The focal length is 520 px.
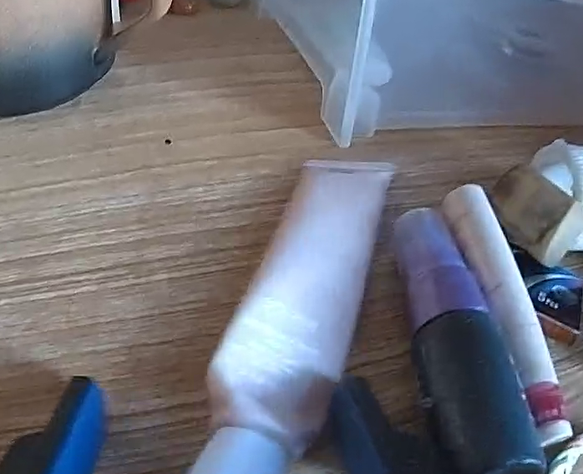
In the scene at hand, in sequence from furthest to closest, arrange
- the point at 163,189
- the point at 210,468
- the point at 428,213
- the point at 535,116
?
the point at 535,116 > the point at 163,189 > the point at 428,213 > the point at 210,468

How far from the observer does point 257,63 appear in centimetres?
25.4

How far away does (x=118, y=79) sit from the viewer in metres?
0.234

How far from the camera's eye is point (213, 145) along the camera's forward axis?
0.201 meters

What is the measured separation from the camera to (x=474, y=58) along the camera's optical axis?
0.197 meters

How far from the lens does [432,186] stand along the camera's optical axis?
0.198 m

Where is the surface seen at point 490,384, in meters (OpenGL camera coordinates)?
(0.046, -0.032, -0.108)

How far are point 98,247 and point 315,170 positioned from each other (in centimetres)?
7.8

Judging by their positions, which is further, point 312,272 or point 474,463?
point 312,272

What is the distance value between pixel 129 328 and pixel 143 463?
1.61 inches

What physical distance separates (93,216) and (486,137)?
0.176m

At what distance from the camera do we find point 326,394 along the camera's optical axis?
11.4 centimetres

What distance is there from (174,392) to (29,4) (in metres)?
0.157

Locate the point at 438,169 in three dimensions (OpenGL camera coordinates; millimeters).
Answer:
(61, 28, -206)

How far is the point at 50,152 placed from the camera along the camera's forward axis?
0.621 feet

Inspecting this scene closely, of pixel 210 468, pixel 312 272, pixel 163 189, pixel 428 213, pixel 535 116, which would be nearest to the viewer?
pixel 210 468

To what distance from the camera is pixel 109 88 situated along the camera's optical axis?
0.226m

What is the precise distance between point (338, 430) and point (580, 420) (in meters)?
0.082

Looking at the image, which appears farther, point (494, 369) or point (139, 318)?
point (139, 318)

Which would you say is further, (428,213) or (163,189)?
(163,189)

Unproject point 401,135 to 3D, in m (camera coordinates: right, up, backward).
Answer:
(0.049, 0.044, -0.219)

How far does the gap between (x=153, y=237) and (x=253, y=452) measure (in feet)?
0.288

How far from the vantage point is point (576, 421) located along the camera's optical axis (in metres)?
0.130
